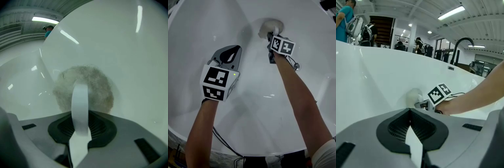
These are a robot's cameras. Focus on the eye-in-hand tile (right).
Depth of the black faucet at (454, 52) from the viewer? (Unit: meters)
~0.531 m.
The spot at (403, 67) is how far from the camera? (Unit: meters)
~0.349 m.
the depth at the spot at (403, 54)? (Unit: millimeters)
~330 mm.
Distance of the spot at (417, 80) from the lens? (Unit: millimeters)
~419 mm.
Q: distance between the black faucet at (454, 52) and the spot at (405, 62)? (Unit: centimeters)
~52.3 cm.
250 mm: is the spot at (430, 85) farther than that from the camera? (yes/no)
Yes.
